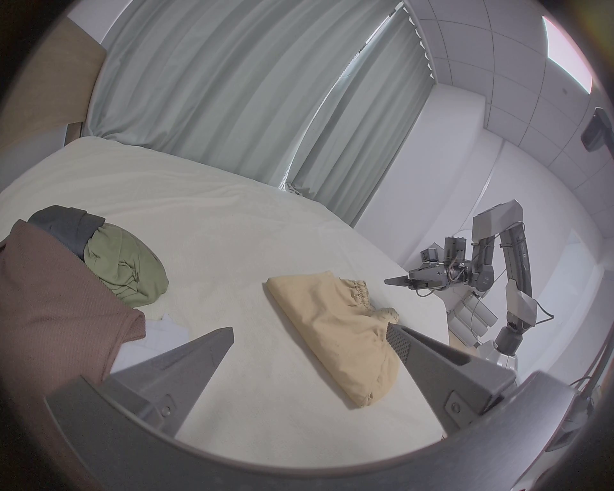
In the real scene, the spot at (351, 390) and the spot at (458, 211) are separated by 2880 millimeters, point to point.
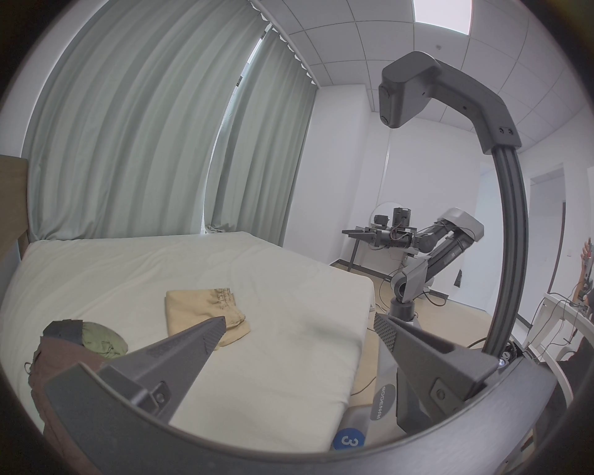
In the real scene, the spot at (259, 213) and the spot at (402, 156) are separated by 2549 millimeters, point to point.
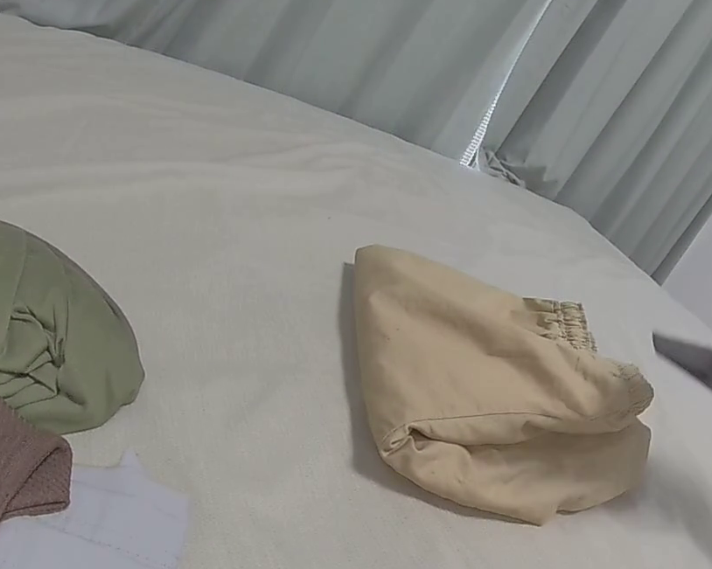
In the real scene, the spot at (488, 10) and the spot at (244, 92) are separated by 662 millimeters, point to point.
